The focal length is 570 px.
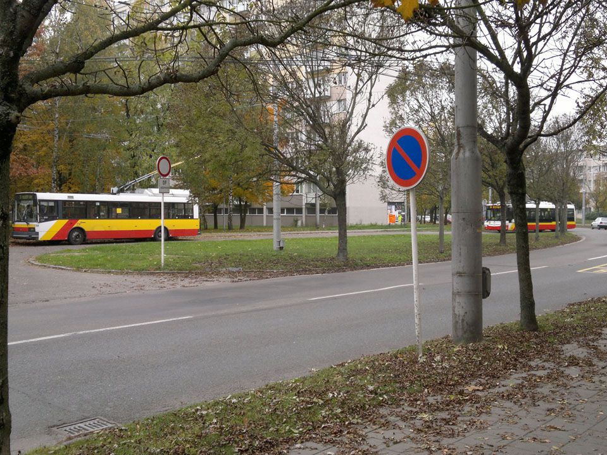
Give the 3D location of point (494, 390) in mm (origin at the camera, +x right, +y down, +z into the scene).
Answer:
(1870, 1592, 5625)

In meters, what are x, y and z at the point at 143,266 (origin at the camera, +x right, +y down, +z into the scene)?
(-5.36, 1.31, 19.00)

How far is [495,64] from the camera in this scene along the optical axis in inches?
287

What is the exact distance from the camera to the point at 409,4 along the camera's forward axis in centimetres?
421

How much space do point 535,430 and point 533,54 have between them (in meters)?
4.90

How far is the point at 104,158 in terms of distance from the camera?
4015cm

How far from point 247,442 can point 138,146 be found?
4354 centimetres

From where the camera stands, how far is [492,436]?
4.43 meters

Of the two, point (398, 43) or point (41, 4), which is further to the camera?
point (398, 43)

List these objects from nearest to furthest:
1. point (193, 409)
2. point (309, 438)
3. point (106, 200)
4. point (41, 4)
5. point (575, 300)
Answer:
point (41, 4)
point (309, 438)
point (193, 409)
point (575, 300)
point (106, 200)

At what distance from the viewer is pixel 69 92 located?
396cm

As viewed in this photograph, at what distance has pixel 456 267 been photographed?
296 inches

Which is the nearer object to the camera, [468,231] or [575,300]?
[468,231]

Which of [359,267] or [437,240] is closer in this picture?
[359,267]

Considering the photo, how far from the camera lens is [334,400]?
5.22m

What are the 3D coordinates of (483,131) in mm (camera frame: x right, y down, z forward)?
(2479, -1328, 7930)

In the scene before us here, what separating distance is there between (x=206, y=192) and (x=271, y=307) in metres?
10.1

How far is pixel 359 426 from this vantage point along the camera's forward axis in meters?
4.67

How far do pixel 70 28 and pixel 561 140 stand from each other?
33.7 metres

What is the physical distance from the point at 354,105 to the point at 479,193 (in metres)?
12.4

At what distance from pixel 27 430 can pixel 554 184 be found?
42732 mm

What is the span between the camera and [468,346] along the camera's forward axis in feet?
23.7

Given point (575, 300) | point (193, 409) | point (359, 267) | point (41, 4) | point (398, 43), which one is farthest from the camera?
point (359, 267)
